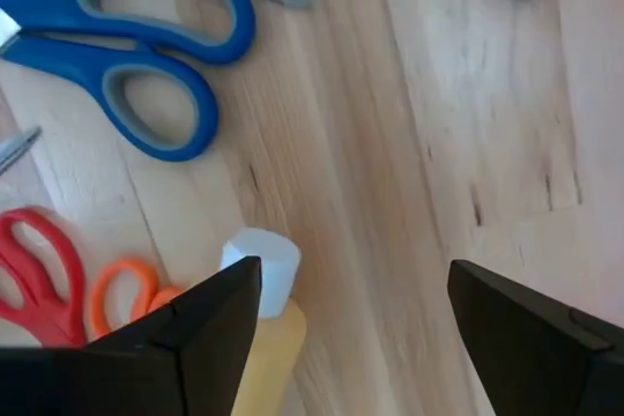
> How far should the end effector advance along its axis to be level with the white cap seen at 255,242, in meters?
0.030 meters
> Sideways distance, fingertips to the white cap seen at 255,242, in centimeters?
left: 3.5 centimeters
